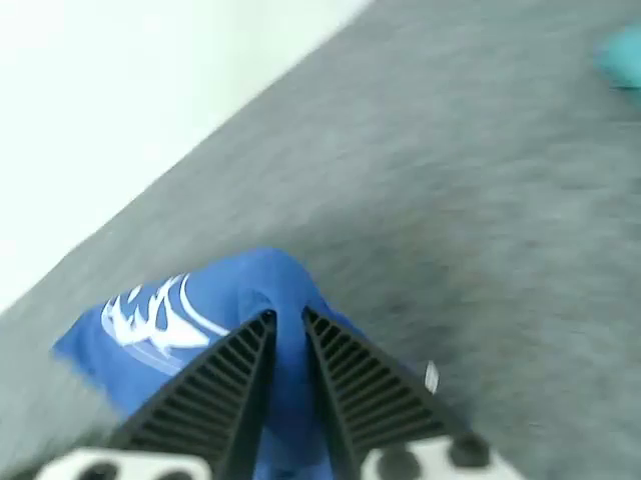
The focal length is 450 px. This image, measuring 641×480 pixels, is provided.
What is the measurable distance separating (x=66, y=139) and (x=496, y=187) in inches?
15.12

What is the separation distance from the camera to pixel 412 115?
16.36 inches

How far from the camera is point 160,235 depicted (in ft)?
1.491

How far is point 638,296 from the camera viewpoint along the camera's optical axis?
29.9 cm

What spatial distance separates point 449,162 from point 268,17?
23.3 centimetres

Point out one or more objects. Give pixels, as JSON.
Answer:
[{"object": "blue shirt", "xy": [170, 315]}]

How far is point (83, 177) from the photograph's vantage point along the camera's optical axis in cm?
45.6

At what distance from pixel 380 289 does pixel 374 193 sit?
0.290ft

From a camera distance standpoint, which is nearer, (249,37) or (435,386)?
(435,386)

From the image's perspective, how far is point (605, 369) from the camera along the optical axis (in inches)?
11.36

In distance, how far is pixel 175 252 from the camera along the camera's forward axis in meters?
0.439

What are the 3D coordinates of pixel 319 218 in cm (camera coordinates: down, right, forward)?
(-2.0, 0.1, 40.2)

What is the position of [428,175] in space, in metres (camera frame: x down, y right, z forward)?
(-0.056, 0.093, 0.385)

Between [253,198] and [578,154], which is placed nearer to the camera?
[578,154]

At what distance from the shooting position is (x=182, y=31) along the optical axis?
41.5 centimetres

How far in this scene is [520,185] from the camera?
0.355m

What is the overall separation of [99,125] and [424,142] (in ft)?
0.995

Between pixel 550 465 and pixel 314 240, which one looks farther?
pixel 314 240
